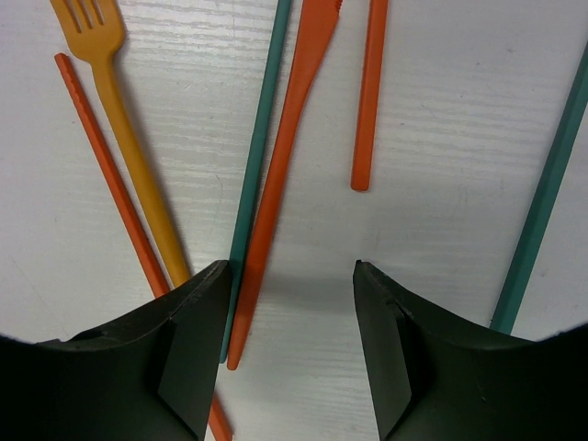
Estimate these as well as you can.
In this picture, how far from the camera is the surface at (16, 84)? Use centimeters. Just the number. 14.4
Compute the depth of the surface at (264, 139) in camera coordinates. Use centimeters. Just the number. 14.2
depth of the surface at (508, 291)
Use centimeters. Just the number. 15.1
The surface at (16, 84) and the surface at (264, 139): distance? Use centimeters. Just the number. 10.2
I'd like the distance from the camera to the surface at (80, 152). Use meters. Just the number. 0.149
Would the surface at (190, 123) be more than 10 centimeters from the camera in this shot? Yes.
